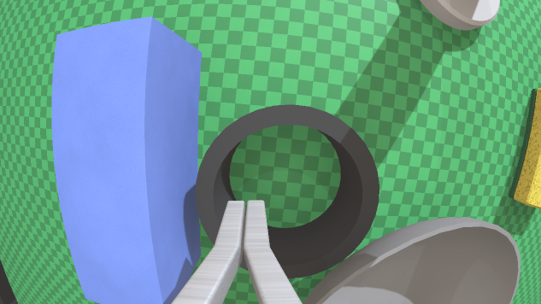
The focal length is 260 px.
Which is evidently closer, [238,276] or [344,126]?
[344,126]

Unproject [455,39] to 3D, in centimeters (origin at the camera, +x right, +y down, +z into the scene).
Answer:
(14.5, -8.8, 15.4)

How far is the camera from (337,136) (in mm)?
121

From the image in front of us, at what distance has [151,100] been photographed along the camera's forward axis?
0.325 feet

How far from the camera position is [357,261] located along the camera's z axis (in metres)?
0.126

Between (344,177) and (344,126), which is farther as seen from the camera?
(344,177)

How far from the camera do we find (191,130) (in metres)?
0.157

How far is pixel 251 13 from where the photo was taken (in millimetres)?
157

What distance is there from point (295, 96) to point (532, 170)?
0.735 feet

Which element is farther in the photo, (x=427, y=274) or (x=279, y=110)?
(x=427, y=274)

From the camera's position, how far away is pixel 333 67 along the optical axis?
0.531ft

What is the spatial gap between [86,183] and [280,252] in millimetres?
112

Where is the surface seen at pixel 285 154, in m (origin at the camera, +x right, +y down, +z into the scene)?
(0.010, 0.001, 0.172)

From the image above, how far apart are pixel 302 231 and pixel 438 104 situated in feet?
0.448

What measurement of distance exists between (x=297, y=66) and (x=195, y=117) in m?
0.074

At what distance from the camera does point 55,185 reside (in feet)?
0.596

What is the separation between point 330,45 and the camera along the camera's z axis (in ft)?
0.523

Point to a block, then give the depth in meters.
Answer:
(127, 159), 0.097 meters
